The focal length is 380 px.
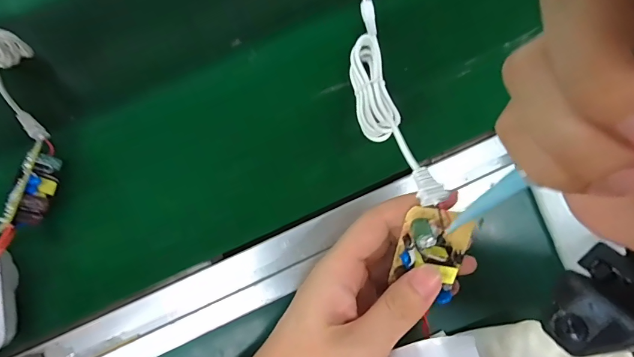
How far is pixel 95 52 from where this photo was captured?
0.545 meters

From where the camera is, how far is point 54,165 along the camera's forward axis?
0.259 m

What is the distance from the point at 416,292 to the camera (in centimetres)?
20.1

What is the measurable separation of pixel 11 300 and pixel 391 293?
249 mm

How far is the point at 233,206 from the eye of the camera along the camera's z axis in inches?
19.07

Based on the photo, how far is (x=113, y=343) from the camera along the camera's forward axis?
251mm

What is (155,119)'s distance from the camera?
43.5cm

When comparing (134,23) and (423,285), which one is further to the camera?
(134,23)

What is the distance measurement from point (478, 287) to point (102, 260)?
31.2cm

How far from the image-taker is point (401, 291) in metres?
0.200

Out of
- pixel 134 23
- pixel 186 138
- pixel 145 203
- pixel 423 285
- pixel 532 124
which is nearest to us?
pixel 532 124

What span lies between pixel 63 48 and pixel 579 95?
606mm

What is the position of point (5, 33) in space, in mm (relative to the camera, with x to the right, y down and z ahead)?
(-236, -109, 273)

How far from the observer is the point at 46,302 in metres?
0.271

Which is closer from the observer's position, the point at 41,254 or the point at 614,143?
the point at 614,143

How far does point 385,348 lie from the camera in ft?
0.623

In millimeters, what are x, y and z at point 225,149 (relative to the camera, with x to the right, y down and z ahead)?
(-122, -38, 496)

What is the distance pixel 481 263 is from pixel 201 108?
36.8 centimetres

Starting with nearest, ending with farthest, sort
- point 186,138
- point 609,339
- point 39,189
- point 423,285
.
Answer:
point 609,339, point 423,285, point 39,189, point 186,138

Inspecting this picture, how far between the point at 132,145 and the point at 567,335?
15.80 inches

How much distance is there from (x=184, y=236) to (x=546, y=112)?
0.390 metres

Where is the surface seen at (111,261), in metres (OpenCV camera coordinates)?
(-0.189, 0.076, 0.333)

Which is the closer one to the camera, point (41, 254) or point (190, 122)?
point (41, 254)
